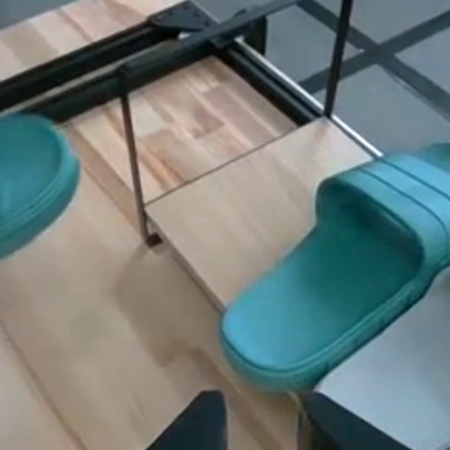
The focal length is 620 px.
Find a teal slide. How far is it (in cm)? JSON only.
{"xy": [407, 209], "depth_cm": 42.2}
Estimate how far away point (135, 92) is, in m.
0.67
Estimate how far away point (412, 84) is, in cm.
207.7
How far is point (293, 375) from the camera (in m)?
0.40
